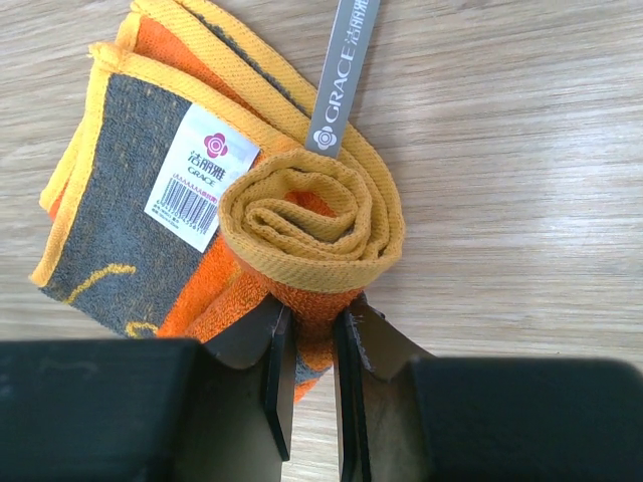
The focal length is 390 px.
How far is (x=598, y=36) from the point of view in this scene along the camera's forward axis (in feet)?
0.381

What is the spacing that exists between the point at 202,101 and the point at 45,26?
87 mm

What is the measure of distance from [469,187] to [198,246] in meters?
0.108

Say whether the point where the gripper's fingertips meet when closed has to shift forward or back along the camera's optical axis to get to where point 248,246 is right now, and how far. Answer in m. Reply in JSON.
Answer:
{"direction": "back", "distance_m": 0.041}

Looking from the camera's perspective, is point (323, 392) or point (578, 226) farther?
point (323, 392)

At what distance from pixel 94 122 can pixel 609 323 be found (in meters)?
0.213

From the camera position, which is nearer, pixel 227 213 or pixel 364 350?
pixel 364 350

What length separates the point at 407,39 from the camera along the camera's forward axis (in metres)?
0.131

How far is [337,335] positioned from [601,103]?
10.9cm

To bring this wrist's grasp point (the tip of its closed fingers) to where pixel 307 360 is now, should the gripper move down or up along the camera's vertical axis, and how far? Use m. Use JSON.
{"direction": "down", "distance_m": 0.022}

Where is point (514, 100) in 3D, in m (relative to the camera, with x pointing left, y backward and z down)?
(-0.063, -0.127, -0.046)

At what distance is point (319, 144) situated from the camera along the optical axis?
133mm

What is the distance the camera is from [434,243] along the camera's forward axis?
0.150 metres

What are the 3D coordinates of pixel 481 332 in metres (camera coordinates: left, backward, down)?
(-0.063, -0.156, 0.037)

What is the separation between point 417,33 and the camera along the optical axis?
0.129 metres

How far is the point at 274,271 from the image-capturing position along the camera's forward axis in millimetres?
107

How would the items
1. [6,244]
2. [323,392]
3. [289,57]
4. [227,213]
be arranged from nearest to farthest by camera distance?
[227,213]
[289,57]
[323,392]
[6,244]

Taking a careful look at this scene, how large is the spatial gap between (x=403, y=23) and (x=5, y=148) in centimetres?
19.8

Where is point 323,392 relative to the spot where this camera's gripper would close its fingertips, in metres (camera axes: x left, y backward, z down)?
(-0.003, -0.039, 0.055)

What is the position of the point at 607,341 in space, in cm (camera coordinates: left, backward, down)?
(-10.5, -14.4, 3.7)

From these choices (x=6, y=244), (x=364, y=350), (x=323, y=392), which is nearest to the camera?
(x=364, y=350)

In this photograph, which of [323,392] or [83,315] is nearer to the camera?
[323,392]

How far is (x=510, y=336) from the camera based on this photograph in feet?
0.503

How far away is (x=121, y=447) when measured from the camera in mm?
29

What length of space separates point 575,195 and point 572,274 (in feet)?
0.095

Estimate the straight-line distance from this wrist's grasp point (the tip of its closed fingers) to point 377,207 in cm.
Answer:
4.0

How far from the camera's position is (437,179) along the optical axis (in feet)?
0.466
